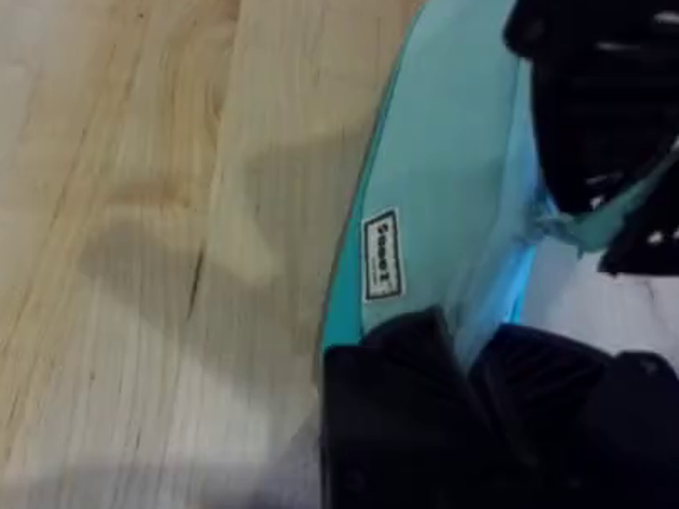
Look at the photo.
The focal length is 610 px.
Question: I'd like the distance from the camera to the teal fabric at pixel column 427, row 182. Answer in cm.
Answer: 19.9

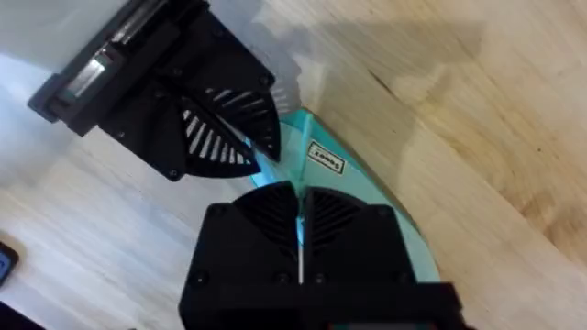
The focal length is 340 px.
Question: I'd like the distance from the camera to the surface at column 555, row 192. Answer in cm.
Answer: 31.1

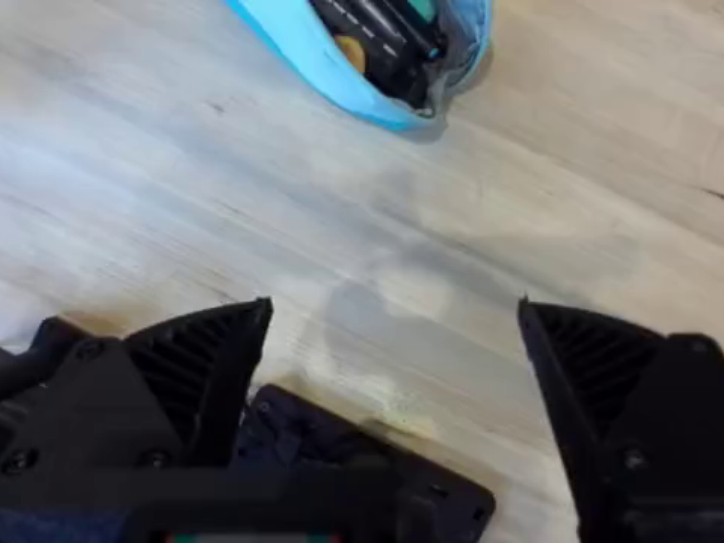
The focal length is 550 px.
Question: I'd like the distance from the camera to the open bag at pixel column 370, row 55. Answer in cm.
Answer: 37.2

